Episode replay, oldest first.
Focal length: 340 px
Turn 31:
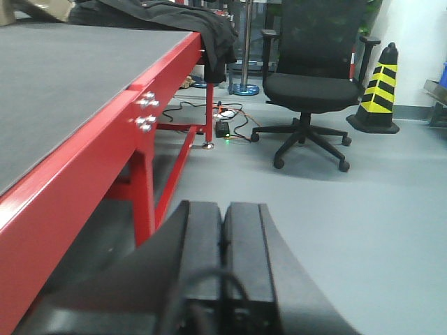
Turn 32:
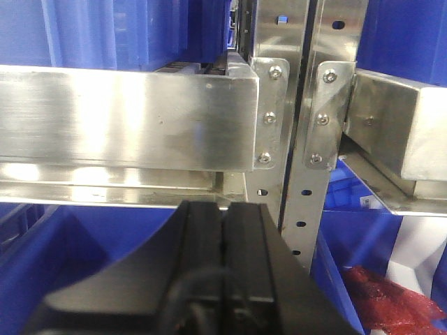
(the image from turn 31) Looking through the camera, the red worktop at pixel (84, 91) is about 63 cm away.
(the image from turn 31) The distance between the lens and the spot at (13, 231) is 30 cm.
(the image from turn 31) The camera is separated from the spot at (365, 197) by 186 cm.
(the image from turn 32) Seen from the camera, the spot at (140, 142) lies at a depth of 24 cm.
